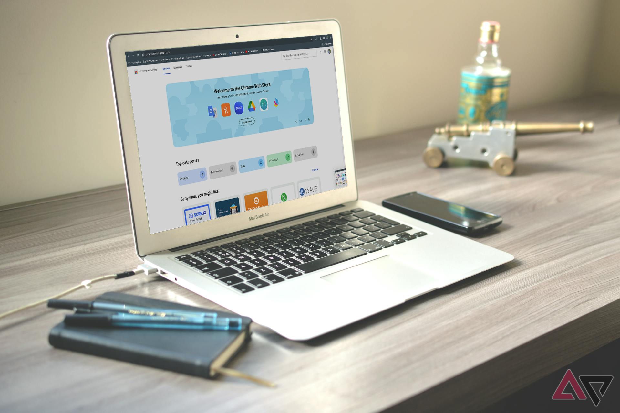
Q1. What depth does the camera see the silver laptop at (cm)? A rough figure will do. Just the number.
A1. 87

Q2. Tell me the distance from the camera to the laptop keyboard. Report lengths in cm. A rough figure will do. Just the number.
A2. 81

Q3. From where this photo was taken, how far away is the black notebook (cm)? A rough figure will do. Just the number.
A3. 66

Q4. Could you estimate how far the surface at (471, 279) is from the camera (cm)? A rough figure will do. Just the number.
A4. 78

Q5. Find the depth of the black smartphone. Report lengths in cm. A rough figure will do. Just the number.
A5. 92

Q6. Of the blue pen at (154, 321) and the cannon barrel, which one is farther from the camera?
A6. cannon barrel

